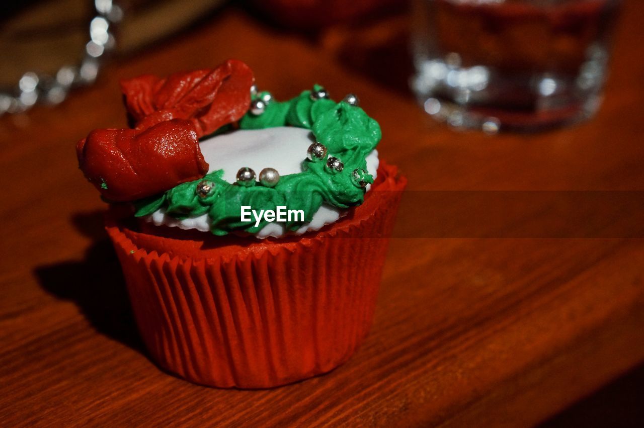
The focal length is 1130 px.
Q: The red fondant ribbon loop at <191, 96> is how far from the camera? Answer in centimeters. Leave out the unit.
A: 27.3
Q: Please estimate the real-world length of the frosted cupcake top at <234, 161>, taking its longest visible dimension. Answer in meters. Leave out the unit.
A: 0.068
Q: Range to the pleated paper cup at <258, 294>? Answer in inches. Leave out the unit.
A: 10.3
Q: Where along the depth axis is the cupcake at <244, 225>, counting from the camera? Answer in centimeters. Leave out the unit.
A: 25.1
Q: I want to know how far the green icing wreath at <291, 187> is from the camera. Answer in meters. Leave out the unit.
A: 0.253
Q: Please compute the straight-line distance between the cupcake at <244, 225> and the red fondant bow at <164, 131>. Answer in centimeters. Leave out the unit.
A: 2.8
